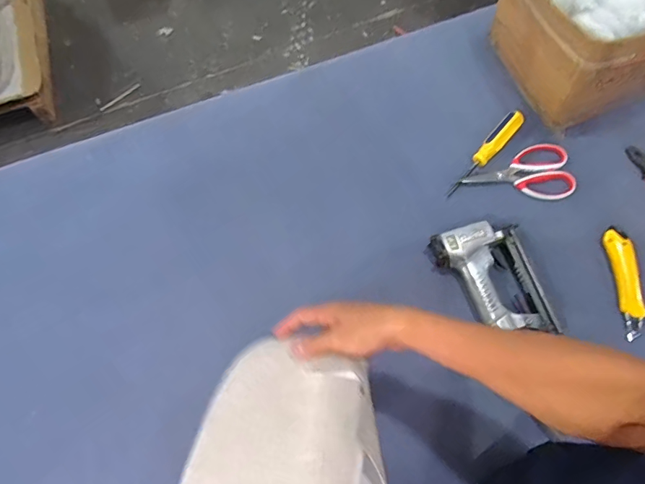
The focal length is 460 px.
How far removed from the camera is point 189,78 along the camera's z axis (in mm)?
1950

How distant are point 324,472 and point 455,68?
693mm

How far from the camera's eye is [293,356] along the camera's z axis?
513mm

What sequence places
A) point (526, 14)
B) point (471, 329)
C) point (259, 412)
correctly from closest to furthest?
point (471, 329), point (259, 412), point (526, 14)

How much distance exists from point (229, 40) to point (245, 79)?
216 millimetres

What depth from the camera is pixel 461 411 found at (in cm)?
60.3

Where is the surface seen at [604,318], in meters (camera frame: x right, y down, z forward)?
(0.420, 0.115, 0.646)

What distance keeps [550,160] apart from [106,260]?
2.680 ft

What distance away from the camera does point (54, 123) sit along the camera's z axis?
1862 mm

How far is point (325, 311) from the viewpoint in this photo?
1.682ft

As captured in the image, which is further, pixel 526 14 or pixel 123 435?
pixel 123 435

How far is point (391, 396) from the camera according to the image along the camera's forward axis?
2.071ft

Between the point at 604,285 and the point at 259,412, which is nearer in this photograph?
the point at 259,412

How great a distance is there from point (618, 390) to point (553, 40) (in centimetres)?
52.3

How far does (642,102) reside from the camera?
0.73 m

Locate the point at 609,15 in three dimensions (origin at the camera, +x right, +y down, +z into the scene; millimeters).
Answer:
(406, -320, 611)

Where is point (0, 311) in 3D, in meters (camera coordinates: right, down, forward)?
(-0.532, 0.116, 0.814)

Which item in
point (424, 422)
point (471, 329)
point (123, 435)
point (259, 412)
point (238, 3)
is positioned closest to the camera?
point (471, 329)

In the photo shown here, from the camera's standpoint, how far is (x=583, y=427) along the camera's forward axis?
1.230 feet

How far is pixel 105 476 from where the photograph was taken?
0.73 meters

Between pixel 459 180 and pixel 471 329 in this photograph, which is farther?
pixel 459 180

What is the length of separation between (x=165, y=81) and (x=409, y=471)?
182.6 cm

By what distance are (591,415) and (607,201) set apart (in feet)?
1.47
